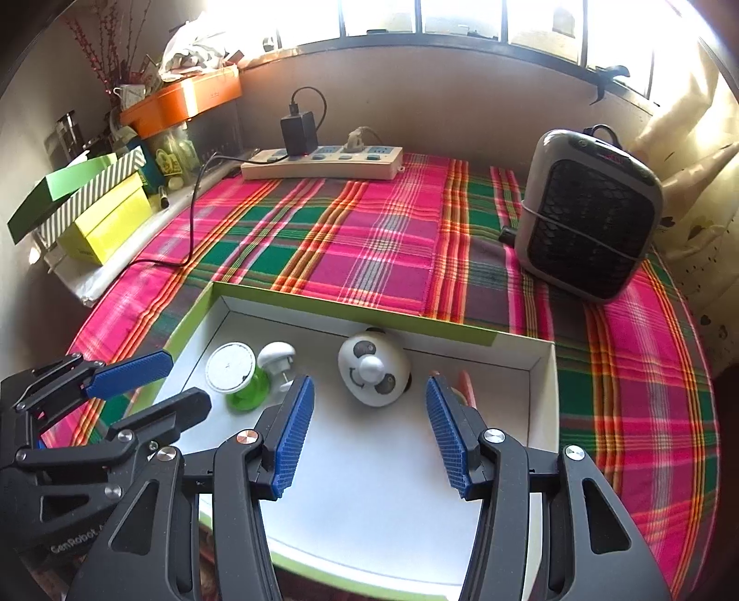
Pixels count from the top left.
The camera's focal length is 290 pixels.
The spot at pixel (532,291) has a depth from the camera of 21.4 cm.
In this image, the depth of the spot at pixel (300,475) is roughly 13.9 cm.
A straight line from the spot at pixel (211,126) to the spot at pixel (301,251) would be 42.7 cm long.
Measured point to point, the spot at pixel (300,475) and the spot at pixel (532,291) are 22.3 cm apart.
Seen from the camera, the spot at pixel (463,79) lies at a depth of 32.4 cm.
